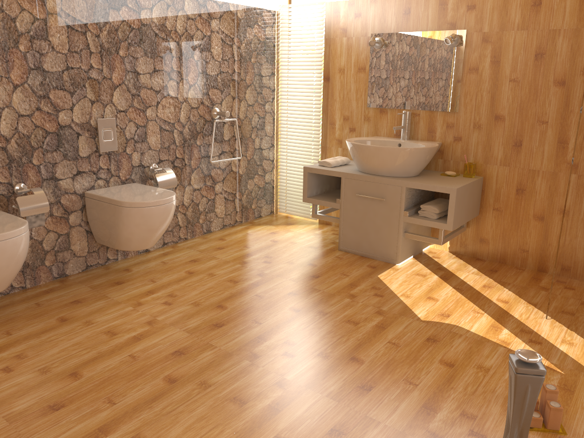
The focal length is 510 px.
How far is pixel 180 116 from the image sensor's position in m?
3.51

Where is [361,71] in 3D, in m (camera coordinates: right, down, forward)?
(0.52, -1.11, 3.79)

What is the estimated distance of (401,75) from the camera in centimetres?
360

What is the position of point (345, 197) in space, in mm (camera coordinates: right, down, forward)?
(374, -148, 3508)

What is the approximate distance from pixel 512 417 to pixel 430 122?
2.50 metres

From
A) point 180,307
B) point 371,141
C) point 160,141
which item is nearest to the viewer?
point 180,307

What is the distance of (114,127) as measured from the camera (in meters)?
3.11

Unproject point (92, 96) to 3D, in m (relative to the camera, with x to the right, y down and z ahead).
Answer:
(-1.17, -0.72, 2.97)

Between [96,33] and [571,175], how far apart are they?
265cm

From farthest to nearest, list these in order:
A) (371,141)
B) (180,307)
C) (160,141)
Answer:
(371,141)
(160,141)
(180,307)

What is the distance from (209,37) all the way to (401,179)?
169 centimetres

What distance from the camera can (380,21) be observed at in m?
3.62

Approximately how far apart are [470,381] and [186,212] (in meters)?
2.34

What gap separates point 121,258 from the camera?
3.33 metres

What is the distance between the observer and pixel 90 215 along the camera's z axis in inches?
120

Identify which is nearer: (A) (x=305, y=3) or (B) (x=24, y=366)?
(B) (x=24, y=366)

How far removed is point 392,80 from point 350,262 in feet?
4.44

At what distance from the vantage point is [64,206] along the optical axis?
2.96m

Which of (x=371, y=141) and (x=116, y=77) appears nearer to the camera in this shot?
(x=116, y=77)

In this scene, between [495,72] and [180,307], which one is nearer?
[180,307]

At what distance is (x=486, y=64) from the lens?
324cm

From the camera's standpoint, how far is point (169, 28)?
10.9 ft

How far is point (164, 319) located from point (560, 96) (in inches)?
103
